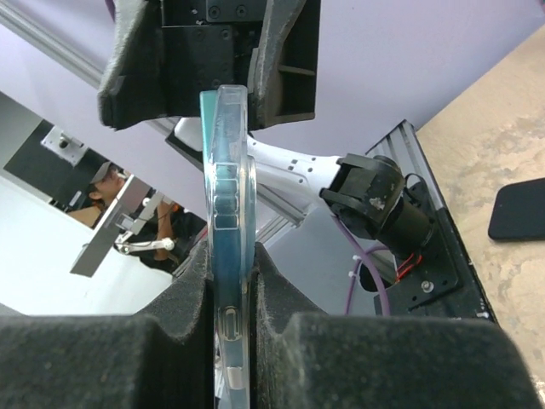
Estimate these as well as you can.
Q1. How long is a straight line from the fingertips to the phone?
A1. 37.2 cm

